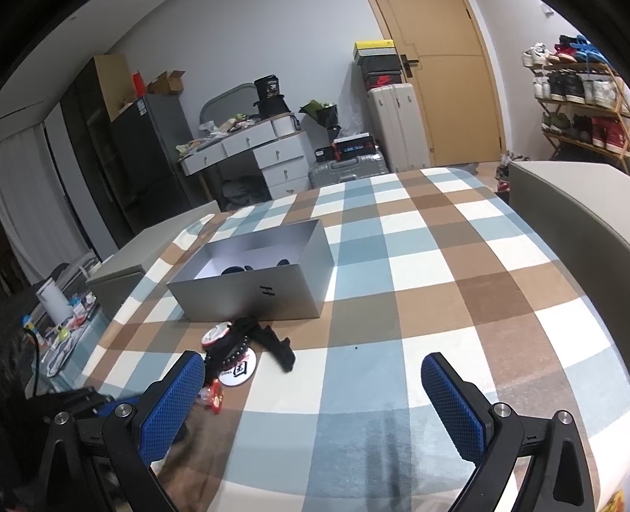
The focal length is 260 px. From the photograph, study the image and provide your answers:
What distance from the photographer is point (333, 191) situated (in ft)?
1.988

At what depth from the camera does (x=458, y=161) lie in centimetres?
194.9

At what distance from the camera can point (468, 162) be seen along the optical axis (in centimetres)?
193.6

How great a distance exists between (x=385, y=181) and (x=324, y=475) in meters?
0.563

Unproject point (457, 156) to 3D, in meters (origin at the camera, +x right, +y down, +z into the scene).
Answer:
(1.245, -0.904, 1.934)

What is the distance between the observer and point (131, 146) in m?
1.667

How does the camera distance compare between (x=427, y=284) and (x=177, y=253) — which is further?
(x=177, y=253)

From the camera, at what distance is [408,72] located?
1.626 meters

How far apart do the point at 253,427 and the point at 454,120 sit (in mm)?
2409

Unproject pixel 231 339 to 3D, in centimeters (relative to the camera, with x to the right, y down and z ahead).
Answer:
(-7.6, 7.5, 22.1)

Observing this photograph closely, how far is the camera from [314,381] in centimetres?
18.6

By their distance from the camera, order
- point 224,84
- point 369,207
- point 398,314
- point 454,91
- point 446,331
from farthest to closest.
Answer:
point 224,84, point 454,91, point 369,207, point 398,314, point 446,331

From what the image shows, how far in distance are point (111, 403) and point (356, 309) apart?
0.235 m

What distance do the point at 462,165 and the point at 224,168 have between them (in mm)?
2125

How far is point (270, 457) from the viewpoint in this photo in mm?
136

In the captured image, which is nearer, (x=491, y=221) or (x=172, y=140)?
(x=491, y=221)

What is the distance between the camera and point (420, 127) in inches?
56.59

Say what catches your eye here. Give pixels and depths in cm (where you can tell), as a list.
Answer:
- bedspread (413,281): 25.4 cm
- grey box (257,281): 23.9 cm
- beige panel (581,222)
